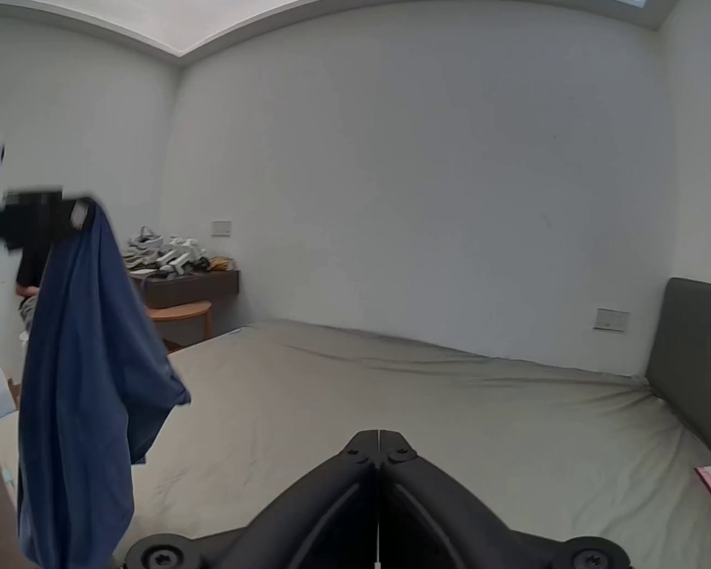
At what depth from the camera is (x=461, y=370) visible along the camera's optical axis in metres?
1.155

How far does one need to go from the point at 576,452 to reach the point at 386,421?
54.3cm

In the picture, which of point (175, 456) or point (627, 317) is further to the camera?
point (627, 317)

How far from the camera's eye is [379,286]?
1.503m

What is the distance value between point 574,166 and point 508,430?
1144 millimetres

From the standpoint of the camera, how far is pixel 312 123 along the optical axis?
61.24 inches

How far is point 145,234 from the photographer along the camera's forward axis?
6.073 ft

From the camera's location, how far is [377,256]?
1.492m

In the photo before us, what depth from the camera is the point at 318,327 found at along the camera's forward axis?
1605 millimetres

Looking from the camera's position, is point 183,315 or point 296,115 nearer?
point 183,315

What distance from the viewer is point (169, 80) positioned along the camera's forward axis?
190.0 cm

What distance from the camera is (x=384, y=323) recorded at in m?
1.511

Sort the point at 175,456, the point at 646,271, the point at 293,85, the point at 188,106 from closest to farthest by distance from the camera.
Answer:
the point at 175,456 → the point at 646,271 → the point at 293,85 → the point at 188,106

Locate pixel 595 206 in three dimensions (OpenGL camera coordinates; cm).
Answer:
(104.5, 36.1, -106.9)

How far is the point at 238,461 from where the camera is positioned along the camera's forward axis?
0.589 m

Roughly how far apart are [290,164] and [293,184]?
4.78 inches

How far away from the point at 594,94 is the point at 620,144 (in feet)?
0.900

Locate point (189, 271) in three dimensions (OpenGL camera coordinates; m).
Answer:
(-0.934, 0.084, -1.602)

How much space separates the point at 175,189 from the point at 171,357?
152.1 cm

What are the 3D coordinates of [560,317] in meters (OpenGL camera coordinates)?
(0.912, -0.137, -1.184)

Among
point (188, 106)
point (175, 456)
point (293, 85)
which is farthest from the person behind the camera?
point (188, 106)

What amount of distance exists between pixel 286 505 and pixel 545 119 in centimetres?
158.7

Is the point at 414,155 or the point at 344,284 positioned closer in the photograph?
the point at 414,155
